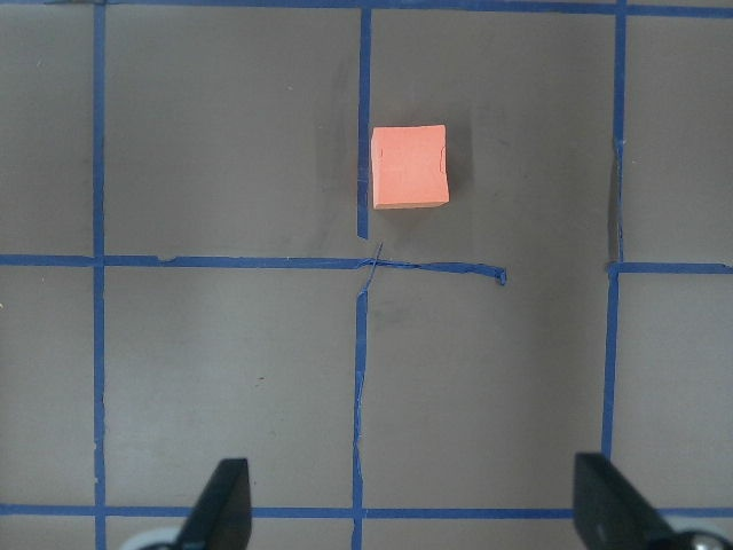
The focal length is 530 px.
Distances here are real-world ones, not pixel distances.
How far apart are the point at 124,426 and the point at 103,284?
5.31 inches

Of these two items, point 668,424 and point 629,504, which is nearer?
point 629,504

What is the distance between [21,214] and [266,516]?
36.2cm

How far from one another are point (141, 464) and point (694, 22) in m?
0.661

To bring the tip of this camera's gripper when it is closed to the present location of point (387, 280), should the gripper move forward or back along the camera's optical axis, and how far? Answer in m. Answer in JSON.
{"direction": "forward", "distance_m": 0.337}

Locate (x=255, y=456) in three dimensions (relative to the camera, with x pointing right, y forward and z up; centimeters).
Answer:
(-10.6, 50.3, -17.0)

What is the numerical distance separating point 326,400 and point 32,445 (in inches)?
11.04

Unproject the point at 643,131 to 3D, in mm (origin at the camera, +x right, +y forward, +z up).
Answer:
(255, 493, 135)

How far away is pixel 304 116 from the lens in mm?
488

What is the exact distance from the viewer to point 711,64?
49.0cm

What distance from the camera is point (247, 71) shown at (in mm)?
485

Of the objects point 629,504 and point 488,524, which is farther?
point 488,524

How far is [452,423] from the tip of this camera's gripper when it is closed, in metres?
0.360

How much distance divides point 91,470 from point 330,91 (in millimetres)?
420

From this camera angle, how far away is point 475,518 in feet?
1.671

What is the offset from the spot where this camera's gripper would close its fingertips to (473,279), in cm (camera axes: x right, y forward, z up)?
(8.7, 33.8, 5.6)

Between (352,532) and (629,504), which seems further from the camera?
(352,532)

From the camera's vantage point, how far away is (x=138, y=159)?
0.487 meters

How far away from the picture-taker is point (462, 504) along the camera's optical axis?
0.508 meters

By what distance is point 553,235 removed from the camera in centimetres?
49.7

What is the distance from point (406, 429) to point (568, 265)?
21.7 centimetres

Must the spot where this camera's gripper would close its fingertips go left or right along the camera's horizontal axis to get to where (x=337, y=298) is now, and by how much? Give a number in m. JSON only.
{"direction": "left", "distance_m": 0.041}

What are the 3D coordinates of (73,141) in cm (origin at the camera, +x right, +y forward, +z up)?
(-26.9, 48.5, 12.4)

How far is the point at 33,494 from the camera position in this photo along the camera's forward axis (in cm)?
50.1

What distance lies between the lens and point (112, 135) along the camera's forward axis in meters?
0.486
